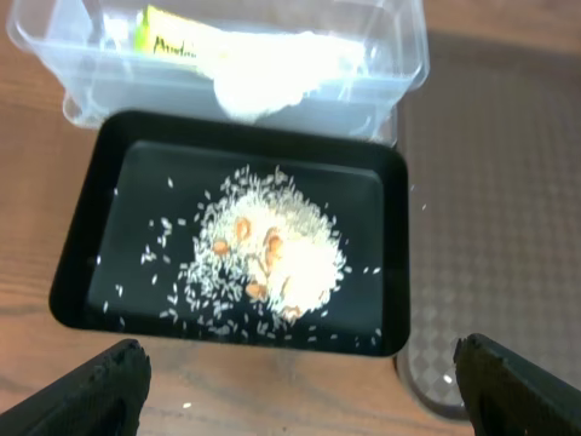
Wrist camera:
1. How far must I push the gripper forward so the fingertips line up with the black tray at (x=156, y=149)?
The black tray is 0.290 meters ahead.
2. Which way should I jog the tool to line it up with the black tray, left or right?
The black tray? left.
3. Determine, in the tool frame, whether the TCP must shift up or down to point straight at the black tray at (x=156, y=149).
Shift down.
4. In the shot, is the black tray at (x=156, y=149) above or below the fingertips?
The black tray at (x=156, y=149) appears above the fingertips in the shot.
